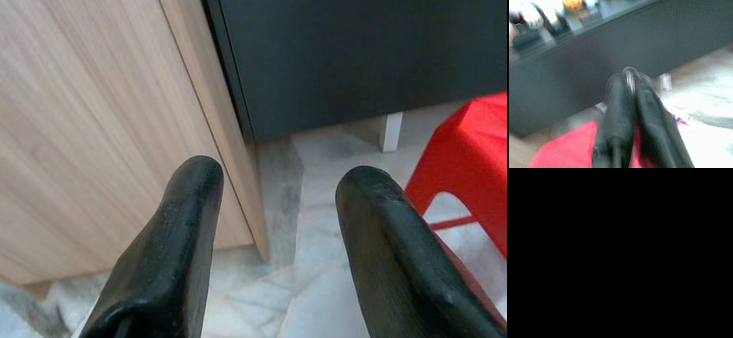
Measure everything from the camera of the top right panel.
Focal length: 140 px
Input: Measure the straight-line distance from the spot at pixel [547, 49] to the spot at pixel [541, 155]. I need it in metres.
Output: 0.292 metres
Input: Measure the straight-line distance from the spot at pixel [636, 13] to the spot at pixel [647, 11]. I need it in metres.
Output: 0.037 metres
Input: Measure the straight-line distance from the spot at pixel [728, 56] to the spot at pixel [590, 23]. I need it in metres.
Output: 0.924 metres
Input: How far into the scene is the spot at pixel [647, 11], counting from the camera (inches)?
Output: 17.5 inches
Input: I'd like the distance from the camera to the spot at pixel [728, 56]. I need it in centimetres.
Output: 90.6 centimetres
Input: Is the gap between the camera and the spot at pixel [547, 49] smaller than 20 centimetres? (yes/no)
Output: No
